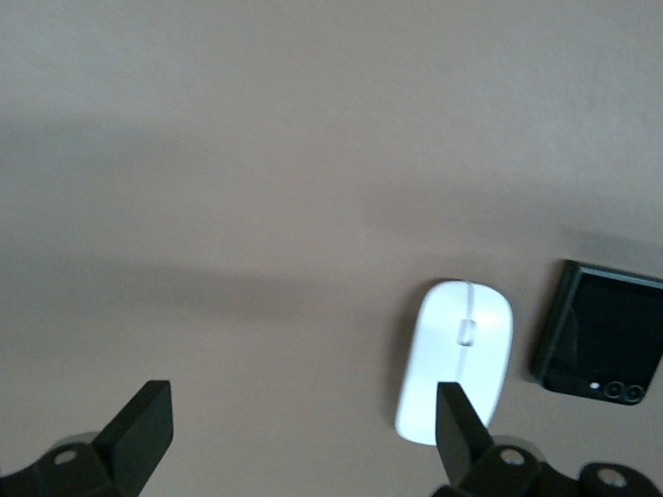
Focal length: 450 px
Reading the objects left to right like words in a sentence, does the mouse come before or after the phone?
Before
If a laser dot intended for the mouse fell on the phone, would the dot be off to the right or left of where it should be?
Right
